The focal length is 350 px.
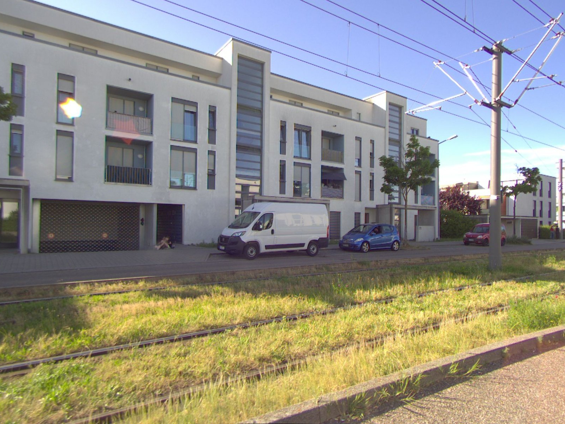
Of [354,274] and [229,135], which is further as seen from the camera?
[229,135]

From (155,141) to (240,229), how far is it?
9.12 metres

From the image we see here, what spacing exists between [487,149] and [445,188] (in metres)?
41.4

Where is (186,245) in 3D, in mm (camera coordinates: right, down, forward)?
(-4889, 1626, 17675)

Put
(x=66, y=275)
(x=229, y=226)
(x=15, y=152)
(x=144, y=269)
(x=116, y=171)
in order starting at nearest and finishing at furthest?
1. (x=66, y=275)
2. (x=144, y=269)
3. (x=229, y=226)
4. (x=15, y=152)
5. (x=116, y=171)

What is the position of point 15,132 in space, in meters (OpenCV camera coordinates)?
(-13.00, -3.71, 16.73)

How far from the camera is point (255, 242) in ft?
50.8

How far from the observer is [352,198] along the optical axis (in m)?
29.7

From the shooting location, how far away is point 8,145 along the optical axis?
1656cm

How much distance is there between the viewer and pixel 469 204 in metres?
46.6

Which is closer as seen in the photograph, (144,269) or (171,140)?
(144,269)

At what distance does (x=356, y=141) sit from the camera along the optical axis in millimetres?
30271

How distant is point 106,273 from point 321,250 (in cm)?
1105

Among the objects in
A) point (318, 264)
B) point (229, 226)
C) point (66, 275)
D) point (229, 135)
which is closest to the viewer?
point (66, 275)

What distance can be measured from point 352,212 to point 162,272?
23.0 meters

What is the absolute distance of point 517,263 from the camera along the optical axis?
11.4 m

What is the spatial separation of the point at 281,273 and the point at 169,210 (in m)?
16.1

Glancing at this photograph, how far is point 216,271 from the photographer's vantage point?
30.7ft

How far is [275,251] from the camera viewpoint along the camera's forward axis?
55.4 ft

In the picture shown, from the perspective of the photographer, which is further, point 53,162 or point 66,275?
point 53,162

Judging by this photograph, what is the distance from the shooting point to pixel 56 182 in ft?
57.2

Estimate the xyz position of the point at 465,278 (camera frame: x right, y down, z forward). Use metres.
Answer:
(4.83, 1.68, 9.23)

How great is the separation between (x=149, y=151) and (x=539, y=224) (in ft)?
151
